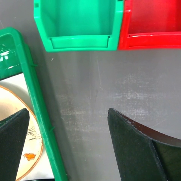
the green tray located at 36,98 side relative to gripper (left/right): left
range to the green tray located at 36,98: 0.240 metres
